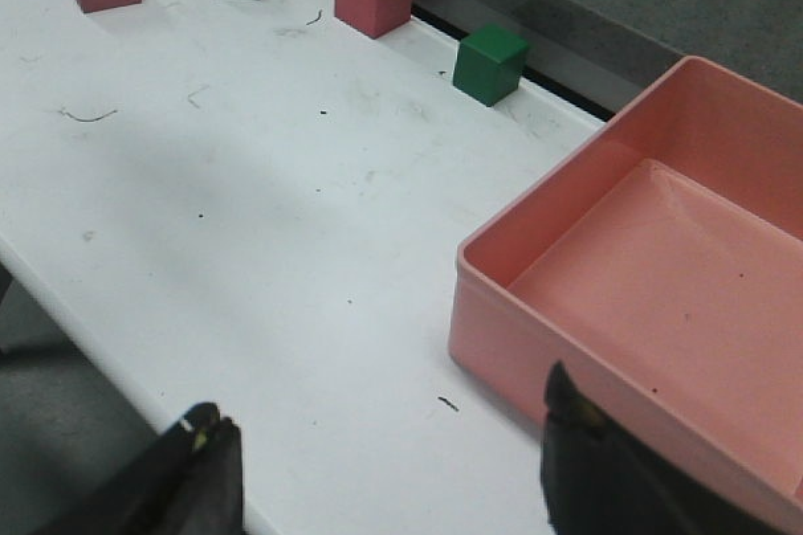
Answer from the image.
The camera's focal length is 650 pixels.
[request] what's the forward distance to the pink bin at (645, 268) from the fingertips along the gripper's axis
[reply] Around 378 mm to go.
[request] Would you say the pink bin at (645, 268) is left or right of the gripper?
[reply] Should be right.
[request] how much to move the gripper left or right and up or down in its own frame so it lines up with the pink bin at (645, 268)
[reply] Shift 204 mm to the right and 108 mm down.
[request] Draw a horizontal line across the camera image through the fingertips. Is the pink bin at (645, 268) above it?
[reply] Yes.
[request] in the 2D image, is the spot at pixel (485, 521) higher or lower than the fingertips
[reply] In the 2D image, the spot at pixel (485, 521) appears lower than the fingertips.
